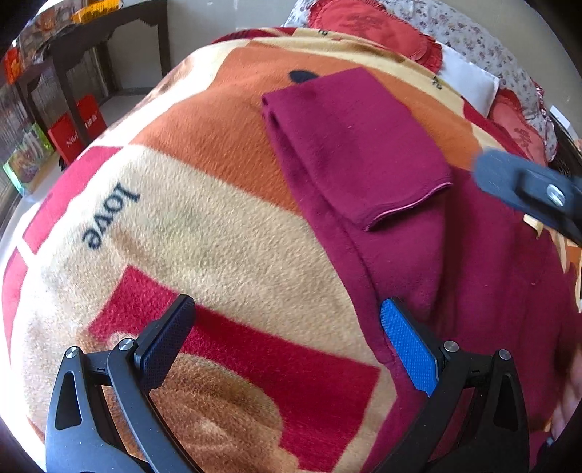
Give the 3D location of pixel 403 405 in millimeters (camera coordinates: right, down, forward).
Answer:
(71, 102, 95)

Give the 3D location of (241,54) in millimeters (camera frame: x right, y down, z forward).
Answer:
(-62, -247, 222)

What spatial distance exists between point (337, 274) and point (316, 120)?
0.116 m

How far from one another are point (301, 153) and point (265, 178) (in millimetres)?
32

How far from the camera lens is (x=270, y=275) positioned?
5.18 inches

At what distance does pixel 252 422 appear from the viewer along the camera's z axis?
0.089m

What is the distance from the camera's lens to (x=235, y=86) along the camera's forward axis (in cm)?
20.4

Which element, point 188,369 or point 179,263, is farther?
point 179,263

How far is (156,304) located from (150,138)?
0.441 ft

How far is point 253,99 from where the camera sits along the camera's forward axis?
193 millimetres

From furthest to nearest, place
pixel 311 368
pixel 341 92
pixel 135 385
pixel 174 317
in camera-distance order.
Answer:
1. pixel 341 92
2. pixel 311 368
3. pixel 174 317
4. pixel 135 385

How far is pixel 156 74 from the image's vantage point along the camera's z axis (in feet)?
3.731

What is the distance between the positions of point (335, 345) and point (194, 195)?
0.131 metres

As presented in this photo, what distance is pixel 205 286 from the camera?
122 mm

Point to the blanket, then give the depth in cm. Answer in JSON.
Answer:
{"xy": [218, 218], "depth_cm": 13.8}

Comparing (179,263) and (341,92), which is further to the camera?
(341,92)

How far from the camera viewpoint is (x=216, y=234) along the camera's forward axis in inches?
5.28

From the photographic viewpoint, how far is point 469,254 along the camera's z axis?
0.451 ft
